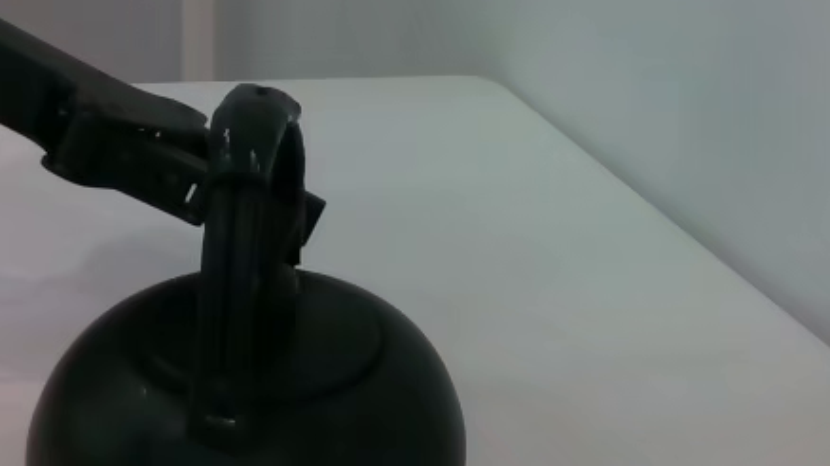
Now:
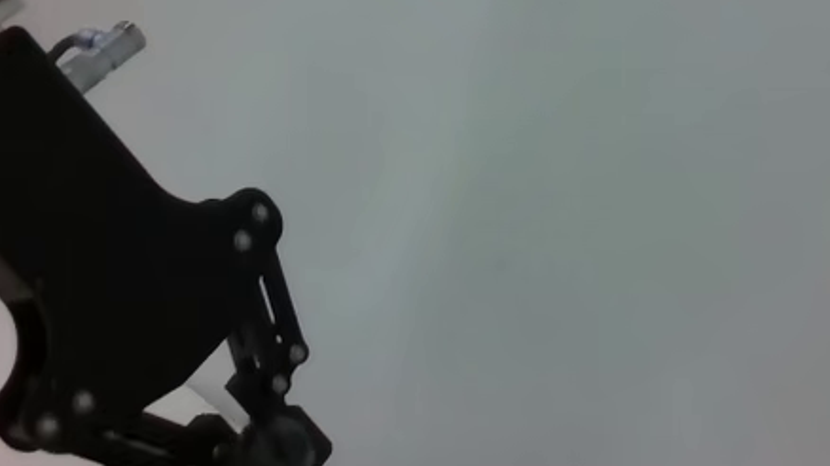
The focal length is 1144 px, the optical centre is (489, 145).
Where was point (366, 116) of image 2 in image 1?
out of view
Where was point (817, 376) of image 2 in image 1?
out of view
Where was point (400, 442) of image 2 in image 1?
out of view
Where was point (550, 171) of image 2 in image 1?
out of view
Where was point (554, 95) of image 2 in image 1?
out of view
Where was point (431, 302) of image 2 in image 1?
out of view
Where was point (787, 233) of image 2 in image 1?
out of view
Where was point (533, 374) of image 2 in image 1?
out of view
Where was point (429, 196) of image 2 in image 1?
out of view
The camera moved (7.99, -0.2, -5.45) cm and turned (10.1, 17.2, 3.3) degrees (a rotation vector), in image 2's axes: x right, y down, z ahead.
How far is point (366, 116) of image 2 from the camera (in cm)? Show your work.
Match in image 1: out of view, so can't triangulate
Estimated depth ≈ 57.5 cm
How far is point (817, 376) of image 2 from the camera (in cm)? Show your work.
Match in image 1: out of view, so can't triangulate
Estimated depth ≈ 41.5 cm
